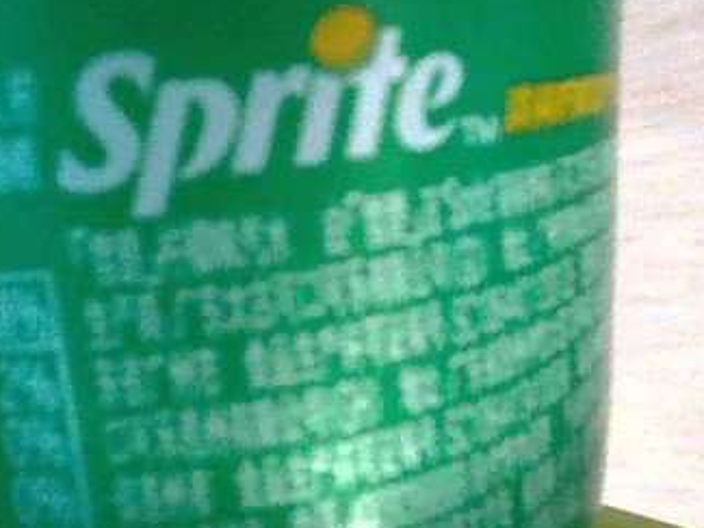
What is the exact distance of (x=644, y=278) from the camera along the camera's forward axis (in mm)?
252

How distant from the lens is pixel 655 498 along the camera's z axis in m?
0.25

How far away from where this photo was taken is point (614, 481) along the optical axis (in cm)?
24.8

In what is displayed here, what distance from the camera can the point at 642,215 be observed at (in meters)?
0.25

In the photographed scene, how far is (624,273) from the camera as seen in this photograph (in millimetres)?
251

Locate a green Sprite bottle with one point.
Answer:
(170, 254)

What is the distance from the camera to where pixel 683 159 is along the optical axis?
0.842ft
